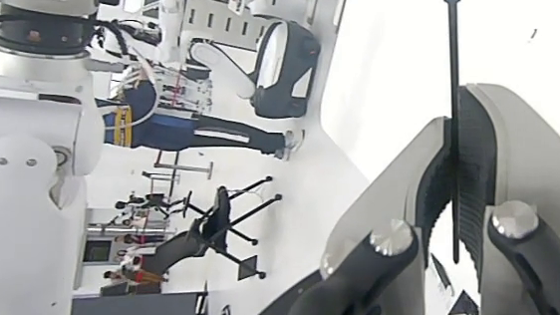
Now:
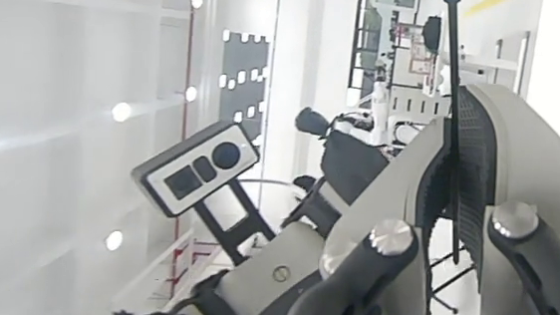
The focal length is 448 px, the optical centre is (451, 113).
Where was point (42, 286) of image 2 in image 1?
out of view
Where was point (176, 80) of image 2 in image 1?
out of view
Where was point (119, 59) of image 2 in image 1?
out of view
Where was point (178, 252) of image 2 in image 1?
out of view
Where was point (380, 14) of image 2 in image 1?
out of view
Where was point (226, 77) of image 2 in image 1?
out of view
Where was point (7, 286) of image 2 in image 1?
out of view
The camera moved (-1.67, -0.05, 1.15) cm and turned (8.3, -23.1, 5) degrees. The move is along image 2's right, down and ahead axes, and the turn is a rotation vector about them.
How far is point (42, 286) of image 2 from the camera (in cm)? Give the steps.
Same point in image 1: out of view, so can't triangulate
Depth: about 444.6 cm
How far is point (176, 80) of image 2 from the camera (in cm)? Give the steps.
Same point in image 1: out of view, so can't triangulate
Depth: about 619.0 cm
